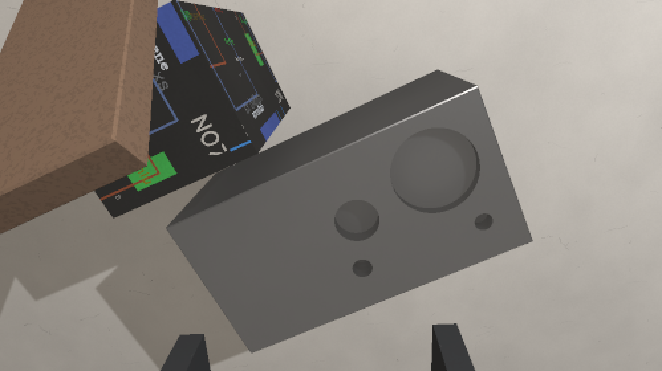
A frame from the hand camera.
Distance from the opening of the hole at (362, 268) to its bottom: 1.2 centimetres
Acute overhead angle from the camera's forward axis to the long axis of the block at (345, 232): 59°
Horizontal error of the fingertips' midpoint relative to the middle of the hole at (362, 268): 1.4 centimetres
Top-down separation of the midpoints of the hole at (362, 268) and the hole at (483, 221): 5.0 centimetres
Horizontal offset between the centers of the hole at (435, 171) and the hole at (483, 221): 2.8 centimetres
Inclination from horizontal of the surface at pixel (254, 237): 0°
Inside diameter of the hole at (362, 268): 0.8 centimetres
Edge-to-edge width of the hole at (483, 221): 0.7 centimetres
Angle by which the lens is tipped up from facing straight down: 20°
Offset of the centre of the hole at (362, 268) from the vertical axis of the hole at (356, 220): 2.1 centimetres
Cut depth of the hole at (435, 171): 0.5 centimetres
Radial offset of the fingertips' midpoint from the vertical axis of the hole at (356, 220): 2.4 centimetres
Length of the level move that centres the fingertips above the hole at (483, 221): 6.3 centimetres
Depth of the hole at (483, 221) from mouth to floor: 0.7 centimetres
